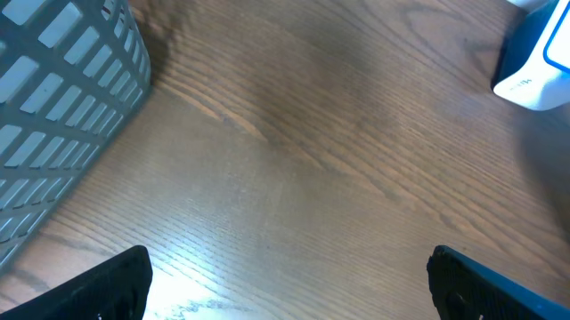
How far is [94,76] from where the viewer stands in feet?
0.650

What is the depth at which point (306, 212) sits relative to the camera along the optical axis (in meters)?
0.348

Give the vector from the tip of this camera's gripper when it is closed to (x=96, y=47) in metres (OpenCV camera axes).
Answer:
(-0.121, -0.106, 0.088)

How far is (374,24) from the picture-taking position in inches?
15.33

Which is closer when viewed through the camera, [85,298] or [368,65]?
[85,298]

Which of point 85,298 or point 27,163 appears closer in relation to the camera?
point 85,298

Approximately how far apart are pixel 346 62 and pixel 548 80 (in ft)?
0.815

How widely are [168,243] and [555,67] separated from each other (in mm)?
498

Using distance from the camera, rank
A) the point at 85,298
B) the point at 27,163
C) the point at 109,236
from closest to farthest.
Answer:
the point at 85,298 → the point at 27,163 → the point at 109,236

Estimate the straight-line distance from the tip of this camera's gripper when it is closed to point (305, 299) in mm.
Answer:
274

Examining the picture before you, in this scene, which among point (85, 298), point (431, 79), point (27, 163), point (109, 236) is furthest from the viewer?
point (431, 79)

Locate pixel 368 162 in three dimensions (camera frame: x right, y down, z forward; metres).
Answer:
(0.102, 0.001, 0.366)

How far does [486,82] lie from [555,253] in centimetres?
25.4

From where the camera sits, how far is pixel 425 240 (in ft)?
1.202

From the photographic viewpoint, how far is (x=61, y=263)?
30.3 centimetres

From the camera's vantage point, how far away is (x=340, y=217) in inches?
13.92

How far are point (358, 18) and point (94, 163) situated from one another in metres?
0.371

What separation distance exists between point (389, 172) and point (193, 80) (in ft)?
0.881

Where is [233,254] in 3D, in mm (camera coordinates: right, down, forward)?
(-61, 107, 330)

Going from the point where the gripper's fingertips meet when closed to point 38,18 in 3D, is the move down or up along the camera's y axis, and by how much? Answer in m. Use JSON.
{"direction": "up", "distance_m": 0.100}

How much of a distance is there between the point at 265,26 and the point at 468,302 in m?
0.368

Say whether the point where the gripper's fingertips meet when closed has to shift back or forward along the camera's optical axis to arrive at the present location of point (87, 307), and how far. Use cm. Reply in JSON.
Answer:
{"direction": "back", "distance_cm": 2.5}

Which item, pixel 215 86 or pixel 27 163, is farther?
pixel 215 86

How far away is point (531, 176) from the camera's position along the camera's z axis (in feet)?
1.311

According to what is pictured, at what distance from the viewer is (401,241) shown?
36.1cm

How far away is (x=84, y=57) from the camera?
177 mm

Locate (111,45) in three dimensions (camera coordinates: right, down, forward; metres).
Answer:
(-0.120, -0.079, 0.196)
